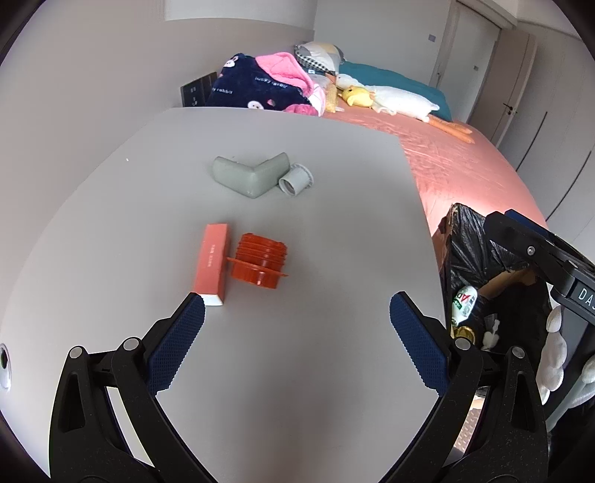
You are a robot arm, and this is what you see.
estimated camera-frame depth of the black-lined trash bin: 46.7 centimetres.
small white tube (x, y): <296, 181>
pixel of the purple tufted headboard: No purple tufted headboard visible.
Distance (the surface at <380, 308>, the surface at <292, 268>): 8.2 centimetres.
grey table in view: Yep.
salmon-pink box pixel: <211, 263>
